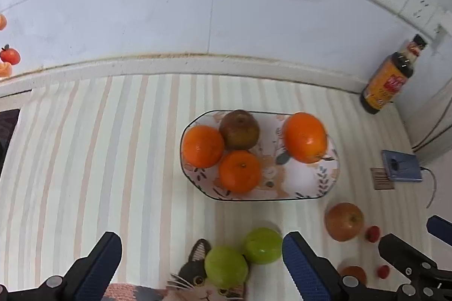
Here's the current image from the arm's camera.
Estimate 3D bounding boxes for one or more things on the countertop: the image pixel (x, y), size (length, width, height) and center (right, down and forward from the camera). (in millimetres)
1. red apple: [343, 221], [56, 48, 60], [191, 114, 329] mm

